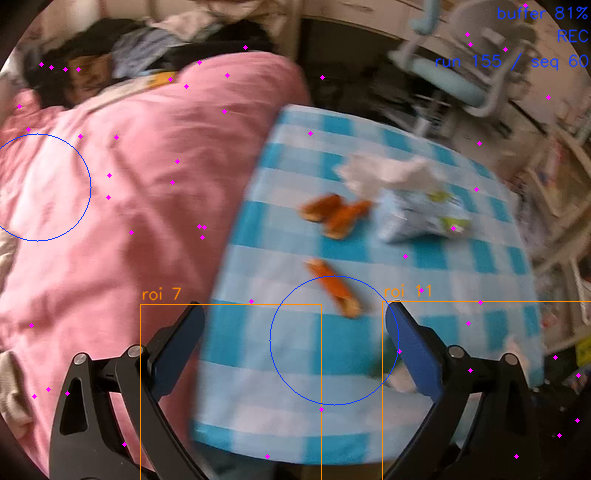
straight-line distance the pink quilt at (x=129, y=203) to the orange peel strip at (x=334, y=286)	20.7 cm
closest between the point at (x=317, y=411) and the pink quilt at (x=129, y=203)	The point at (x=317, y=411)
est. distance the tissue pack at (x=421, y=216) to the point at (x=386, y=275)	7.4 cm
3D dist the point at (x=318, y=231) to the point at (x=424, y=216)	12.0 cm
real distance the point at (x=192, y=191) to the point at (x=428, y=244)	27.7 cm
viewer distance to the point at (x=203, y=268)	19.1 cm
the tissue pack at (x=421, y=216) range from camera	21.6 cm
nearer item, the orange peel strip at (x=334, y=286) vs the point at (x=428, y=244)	The orange peel strip at (x=334, y=286)
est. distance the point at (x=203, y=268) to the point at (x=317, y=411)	15.8 cm
